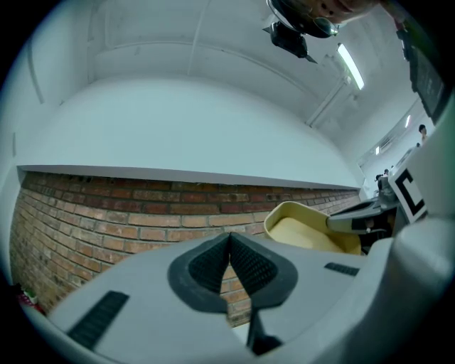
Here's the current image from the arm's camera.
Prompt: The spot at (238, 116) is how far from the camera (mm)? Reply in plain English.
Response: 755 mm from the camera.

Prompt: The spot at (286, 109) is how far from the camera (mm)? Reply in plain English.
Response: 1594 mm from the camera.

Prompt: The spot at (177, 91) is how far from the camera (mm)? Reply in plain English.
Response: 719 mm from the camera.

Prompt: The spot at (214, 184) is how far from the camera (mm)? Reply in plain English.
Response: 555 mm from the camera.

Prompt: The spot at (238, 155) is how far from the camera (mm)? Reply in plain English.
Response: 517 mm from the camera.

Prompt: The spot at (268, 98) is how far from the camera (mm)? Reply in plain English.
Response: 1503 mm from the camera.

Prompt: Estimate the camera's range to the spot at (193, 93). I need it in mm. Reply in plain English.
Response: It's roughly 768 mm from the lens.

